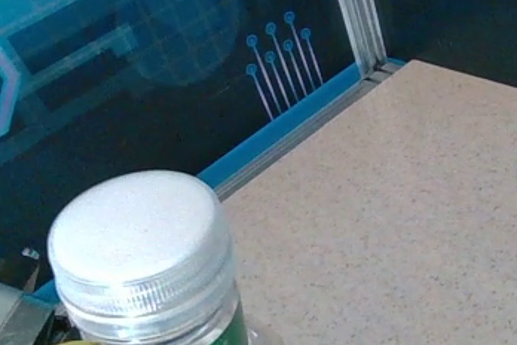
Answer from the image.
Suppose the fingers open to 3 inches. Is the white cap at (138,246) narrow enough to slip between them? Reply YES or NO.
YES
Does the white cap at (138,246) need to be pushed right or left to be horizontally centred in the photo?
right
